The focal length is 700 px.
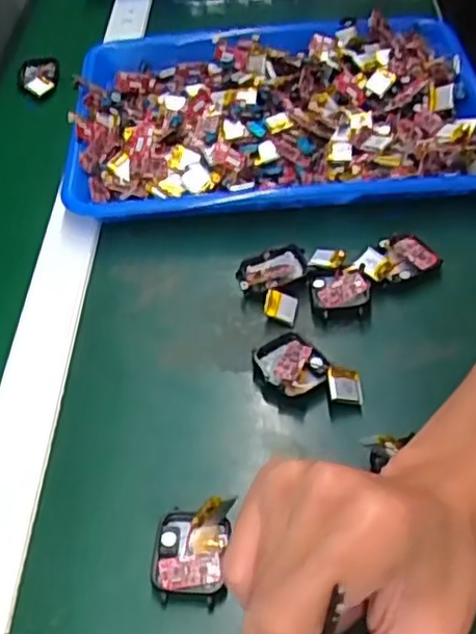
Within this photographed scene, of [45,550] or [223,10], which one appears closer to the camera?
[45,550]

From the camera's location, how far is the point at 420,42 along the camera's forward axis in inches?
24.47

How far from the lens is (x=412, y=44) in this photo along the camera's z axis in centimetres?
61.3

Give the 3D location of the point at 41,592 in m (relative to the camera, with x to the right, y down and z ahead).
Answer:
(-0.099, 0.138, 0.344)

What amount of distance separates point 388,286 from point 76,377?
20.9 centimetres

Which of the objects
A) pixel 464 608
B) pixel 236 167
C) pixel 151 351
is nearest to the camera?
pixel 464 608

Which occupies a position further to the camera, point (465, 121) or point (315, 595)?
point (465, 121)

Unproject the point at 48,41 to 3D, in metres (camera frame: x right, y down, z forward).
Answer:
(-0.254, -0.369, 0.946)

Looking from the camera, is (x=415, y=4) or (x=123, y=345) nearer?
(x=123, y=345)

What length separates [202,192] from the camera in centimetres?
50.5

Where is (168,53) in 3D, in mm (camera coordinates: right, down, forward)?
(-64, -242, 653)

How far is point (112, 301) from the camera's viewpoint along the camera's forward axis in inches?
18.83

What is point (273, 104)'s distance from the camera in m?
0.58

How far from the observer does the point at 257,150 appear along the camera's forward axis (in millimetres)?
539

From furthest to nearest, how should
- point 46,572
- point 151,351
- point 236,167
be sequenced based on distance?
point 236,167 → point 151,351 → point 46,572

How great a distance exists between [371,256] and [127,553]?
241mm

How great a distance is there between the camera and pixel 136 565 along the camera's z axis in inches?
13.79

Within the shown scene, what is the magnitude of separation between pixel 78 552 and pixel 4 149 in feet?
1.47

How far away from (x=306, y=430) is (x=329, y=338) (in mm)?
69

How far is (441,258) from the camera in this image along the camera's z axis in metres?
0.48

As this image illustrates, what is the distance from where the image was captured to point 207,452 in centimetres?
39.7

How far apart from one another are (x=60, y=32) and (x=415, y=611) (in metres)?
0.88

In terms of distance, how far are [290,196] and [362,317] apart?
10.6 cm
